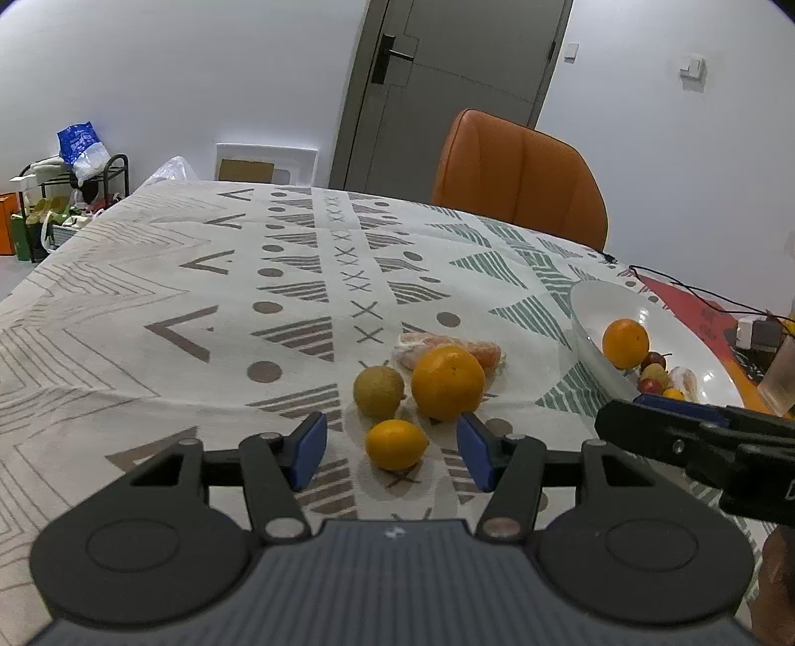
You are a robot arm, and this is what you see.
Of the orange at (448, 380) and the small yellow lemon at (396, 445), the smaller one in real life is the small yellow lemon.
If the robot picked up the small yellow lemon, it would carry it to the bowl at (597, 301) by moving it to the right in the frame.
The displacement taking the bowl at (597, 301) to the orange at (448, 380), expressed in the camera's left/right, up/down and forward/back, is 162mm to the left, 52mm down and 126mm back.
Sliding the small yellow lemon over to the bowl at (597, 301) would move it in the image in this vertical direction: up.
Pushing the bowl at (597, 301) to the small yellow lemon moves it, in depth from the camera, closer
